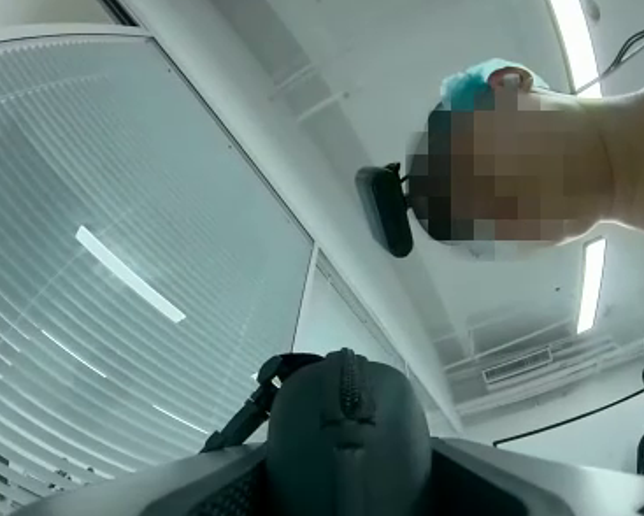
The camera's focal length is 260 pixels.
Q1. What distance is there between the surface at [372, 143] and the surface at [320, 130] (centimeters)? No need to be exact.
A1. ~39 cm

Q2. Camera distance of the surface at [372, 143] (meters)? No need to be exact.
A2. ~1.92 m

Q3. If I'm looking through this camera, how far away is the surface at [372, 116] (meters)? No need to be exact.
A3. ~1.82 m

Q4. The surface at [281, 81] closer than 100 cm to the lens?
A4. nope

